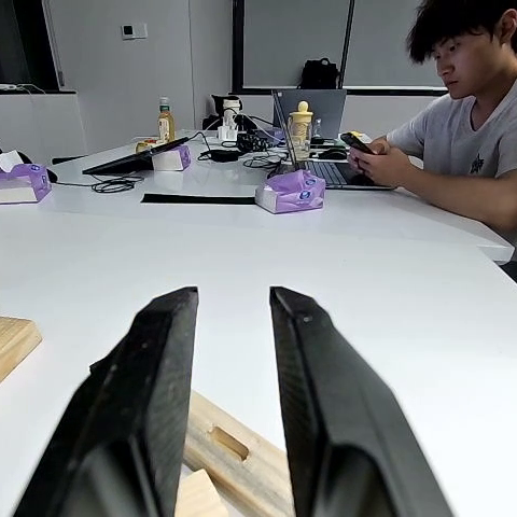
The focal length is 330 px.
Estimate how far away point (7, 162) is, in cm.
66.9
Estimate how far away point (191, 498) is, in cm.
17.1
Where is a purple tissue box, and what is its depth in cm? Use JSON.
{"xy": [298, 191], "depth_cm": 62.9}
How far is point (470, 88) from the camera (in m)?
0.68
